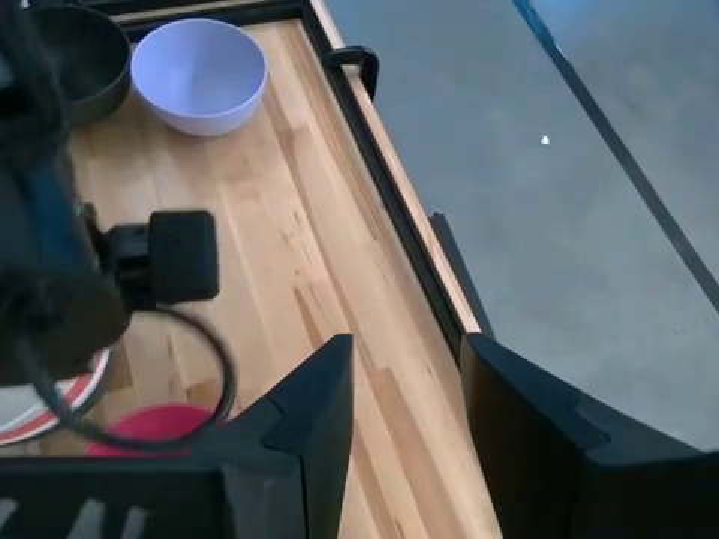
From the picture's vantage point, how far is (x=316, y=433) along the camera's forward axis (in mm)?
64

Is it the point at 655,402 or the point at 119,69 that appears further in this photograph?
the point at 655,402

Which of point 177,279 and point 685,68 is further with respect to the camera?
point 685,68

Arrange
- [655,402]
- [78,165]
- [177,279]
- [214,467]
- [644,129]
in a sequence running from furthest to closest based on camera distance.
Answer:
[644,129], [655,402], [78,165], [177,279], [214,467]

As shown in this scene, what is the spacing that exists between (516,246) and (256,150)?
1403 mm

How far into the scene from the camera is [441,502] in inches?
18.73

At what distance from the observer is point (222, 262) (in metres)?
0.54

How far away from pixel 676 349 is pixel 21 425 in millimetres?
1979

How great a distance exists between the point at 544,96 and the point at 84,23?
2.02 meters

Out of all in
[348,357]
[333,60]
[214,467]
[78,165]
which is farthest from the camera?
[333,60]

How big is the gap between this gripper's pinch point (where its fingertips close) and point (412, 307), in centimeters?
44.9

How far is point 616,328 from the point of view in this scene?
173.8cm

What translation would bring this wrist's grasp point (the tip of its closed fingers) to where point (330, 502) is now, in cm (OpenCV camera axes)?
(-1.7, 1.7, -3.4)

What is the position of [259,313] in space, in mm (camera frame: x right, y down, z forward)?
(-107, 48, 526)

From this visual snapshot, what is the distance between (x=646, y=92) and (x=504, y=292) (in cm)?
138.1

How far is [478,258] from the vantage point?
5.797 ft

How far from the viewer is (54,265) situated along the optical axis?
0.558ft

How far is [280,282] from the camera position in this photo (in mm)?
544

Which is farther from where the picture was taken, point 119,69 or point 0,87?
point 119,69

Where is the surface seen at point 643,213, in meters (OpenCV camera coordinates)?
(1.178, -0.233, 1.979)

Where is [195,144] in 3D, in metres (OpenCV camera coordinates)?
(-0.202, -0.154, 0.601)

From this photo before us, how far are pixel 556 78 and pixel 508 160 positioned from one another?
57.9 centimetres

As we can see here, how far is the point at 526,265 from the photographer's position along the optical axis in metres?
1.78

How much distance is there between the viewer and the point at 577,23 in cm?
239.1

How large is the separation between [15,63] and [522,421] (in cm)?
19.8

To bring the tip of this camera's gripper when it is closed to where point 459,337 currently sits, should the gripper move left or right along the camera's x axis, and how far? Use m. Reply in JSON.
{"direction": "right", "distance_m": 0.100}

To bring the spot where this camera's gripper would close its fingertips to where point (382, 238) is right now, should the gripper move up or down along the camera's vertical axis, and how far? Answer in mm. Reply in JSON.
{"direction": "up", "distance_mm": 56}
